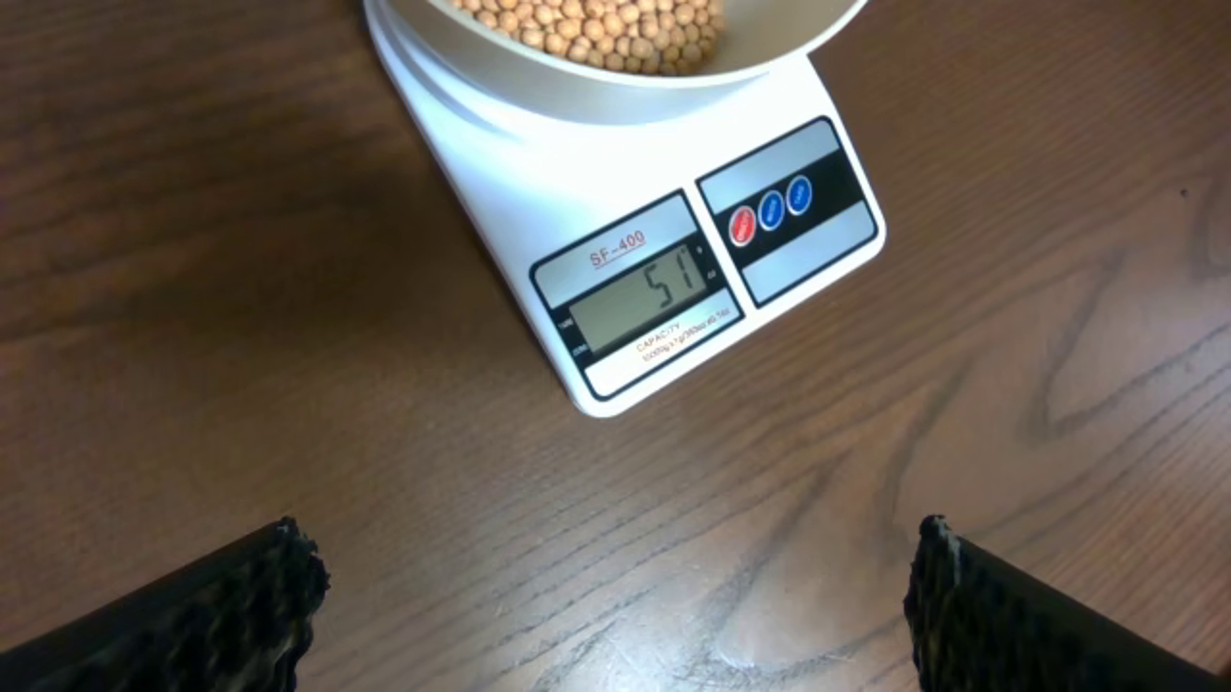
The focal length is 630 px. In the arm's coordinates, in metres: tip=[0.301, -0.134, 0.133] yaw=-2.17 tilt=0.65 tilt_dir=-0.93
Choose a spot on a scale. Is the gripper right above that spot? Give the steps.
Scale: pixel (674, 227)
Going straight down, the gripper lands at: (527, 493)
Gap right in the image ≈ 0.049 m
Gap up in the image ≈ 0.098 m
Image right, in the arm's axes = (cos(yaw), sin(yaw)) = (cos(-2.17), sin(-2.17)) = (-0.564, -0.826)
Image up, in the arm's axes = (-sin(yaw), cos(yaw)) = (0.826, -0.564)
Move = gap right * image right + gap up * image up = 0.049 * (-0.564, -0.826) + 0.098 * (0.826, -0.564) = (0.053, -0.096) m
Target = tip + move = (0.301, -0.134) + (0.053, -0.096) = (0.354, -0.230) m
Length of the move = sqrt(0.053^2 + (-0.096)^2) = 0.110 m
Lined up (within 0.02 m)? 0.110 >= 0.02, so no
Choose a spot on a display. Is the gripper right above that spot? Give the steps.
Display: pixel (664, 281)
Going straight down, the gripper lands at: (527, 493)
Gap right in the image ≈ 0.046 m
Gap up in the image ≈ 0.078 m
Image right, in the arm's axes = (cos(yaw), sin(yaw)) = (cos(-2.17), sin(-2.17)) = (-0.564, -0.826)
Image up, in the arm's axes = (-sin(yaw), cos(yaw)) = (0.826, -0.564)
Move = gap right * image right + gap up * image up = 0.046 * (-0.564, -0.826) + 0.078 * (0.826, -0.564) = (0.038, -0.082) m
Target = tip + move = (0.301, -0.134) + (0.038, -0.082) = (0.339, -0.216) m
Length of the move = sqrt(0.038^2 + (-0.082)^2) = 0.090 m
Lined up (within 0.02 m)? 0.090 >= 0.02, so no
